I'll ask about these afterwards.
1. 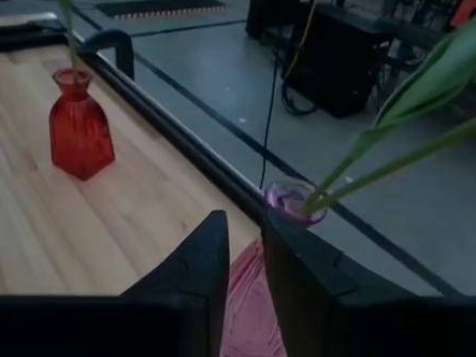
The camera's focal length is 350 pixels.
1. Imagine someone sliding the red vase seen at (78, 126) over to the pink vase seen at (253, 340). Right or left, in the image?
right
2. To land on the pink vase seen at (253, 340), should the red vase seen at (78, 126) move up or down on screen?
down
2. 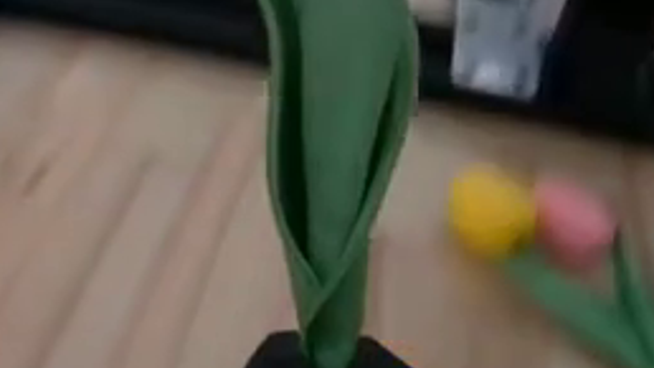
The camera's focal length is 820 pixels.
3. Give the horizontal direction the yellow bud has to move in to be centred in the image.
left
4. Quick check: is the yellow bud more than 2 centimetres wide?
yes
